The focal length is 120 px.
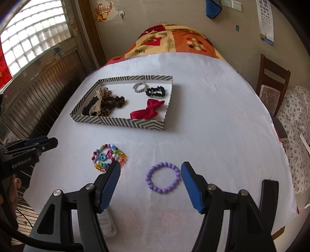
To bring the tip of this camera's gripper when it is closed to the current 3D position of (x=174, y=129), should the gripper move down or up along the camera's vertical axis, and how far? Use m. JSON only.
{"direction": "up", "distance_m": 0.043}

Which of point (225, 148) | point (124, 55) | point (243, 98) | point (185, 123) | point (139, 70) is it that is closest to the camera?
point (225, 148)

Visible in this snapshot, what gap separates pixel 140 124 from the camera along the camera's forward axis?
295 mm

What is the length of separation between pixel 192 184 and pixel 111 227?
0.602ft

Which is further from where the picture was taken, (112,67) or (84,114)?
(112,67)

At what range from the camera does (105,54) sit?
2.518ft

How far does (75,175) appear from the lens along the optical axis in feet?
0.824

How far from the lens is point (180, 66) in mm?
441

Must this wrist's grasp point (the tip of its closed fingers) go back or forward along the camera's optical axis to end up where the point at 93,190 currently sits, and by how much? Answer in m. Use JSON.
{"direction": "back", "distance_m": 0.060}

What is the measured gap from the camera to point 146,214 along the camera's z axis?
0.188m

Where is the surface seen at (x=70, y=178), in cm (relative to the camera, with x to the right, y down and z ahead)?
(-20.8, 12.2, 24.6)

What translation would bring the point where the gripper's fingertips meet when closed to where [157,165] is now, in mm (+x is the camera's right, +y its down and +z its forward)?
(16, 33, 113)

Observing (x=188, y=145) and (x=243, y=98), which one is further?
(x=243, y=98)

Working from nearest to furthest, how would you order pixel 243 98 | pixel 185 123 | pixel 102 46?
pixel 185 123, pixel 243 98, pixel 102 46

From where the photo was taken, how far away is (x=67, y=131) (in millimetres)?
347

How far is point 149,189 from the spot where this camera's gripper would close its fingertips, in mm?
119

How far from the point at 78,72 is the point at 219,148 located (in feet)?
2.798

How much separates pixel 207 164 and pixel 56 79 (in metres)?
0.757

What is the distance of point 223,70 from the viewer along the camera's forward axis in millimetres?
414

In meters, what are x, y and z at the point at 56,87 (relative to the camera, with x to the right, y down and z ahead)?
(-0.505, -0.243, 0.467)

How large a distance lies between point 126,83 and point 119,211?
0.452 meters

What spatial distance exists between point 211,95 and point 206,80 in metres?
0.095

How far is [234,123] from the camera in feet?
0.920

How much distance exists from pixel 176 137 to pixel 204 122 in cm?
9.4

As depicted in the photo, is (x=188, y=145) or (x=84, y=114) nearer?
(x=188, y=145)

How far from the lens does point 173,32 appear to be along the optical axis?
539mm

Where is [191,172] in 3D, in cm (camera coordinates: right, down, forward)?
(3.7, 3.4, 9.4)
